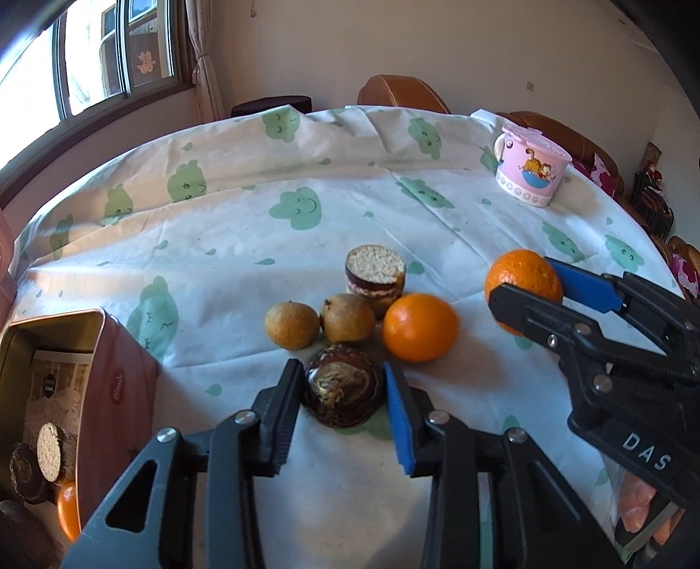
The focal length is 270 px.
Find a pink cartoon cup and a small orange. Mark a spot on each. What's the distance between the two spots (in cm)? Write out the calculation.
Pink cartoon cup: at (533, 163), depth ≈ 22.3 cm
Small orange: at (421, 324), depth ≈ 11.6 cm
Gap in the image plane ≈ 25.5 cm
Depth gap = 22.3 − 11.6 = 10.7 cm
Total distance = √(gap in the image plane² + depth gap²) = √(25.5² + 10.7²) = 27.7 cm
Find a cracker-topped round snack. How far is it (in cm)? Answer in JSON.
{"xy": [375, 271], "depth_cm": 13.3}
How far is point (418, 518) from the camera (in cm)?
8.1
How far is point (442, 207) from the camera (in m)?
0.227
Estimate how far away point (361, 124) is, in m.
0.265
